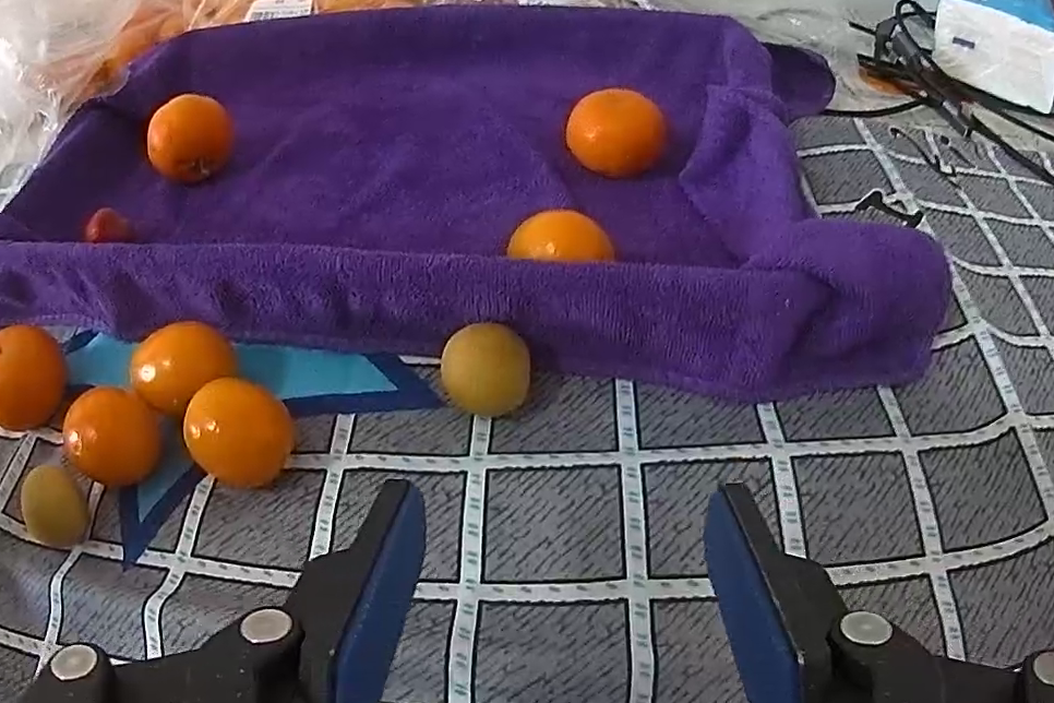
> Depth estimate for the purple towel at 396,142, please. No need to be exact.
about 291 mm
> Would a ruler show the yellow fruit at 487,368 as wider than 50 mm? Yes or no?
no
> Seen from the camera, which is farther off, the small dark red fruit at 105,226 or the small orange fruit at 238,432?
the small dark red fruit
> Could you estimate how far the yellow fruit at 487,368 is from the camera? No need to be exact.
about 187 mm
